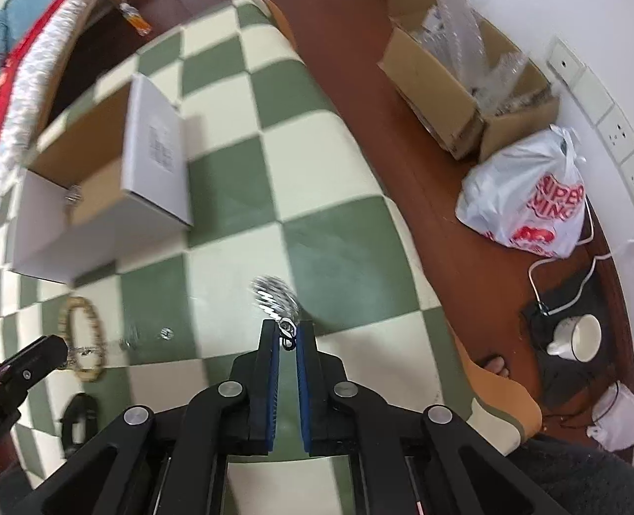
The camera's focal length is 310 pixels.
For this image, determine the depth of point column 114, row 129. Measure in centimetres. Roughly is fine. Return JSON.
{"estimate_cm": 22}
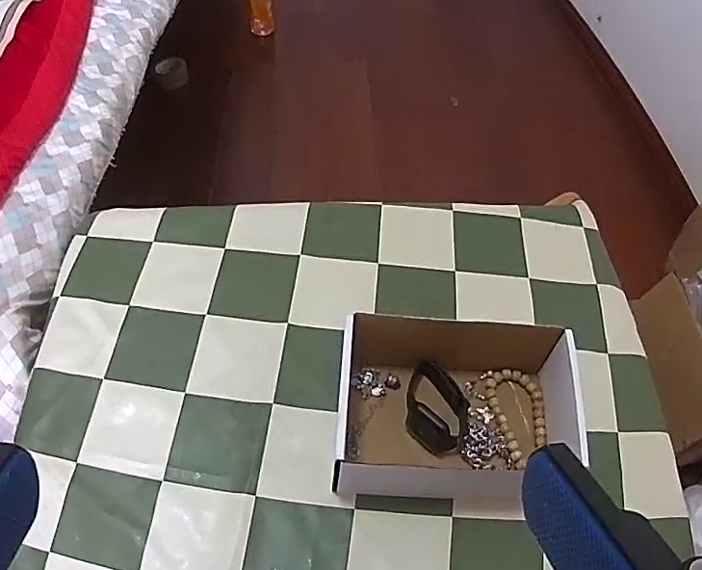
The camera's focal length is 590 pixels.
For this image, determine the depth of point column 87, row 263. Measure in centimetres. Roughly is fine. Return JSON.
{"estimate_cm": 56}
